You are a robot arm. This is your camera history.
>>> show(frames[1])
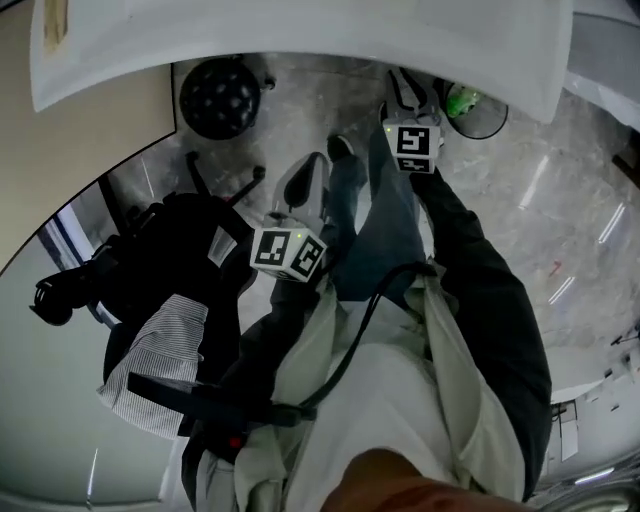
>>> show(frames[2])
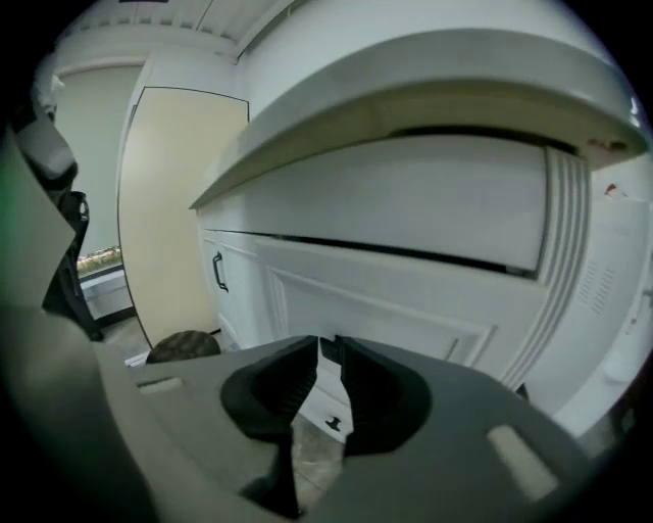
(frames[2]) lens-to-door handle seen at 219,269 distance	42.4 cm
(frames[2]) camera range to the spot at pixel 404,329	11.1 cm
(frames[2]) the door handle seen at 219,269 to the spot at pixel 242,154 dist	40.0 cm
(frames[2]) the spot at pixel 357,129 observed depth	9.2 cm
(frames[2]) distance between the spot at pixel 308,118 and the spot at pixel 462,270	14.7 cm
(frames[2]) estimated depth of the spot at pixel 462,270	8.2 cm
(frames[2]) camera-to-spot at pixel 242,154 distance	14.5 cm
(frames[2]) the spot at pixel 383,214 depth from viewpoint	11.6 cm
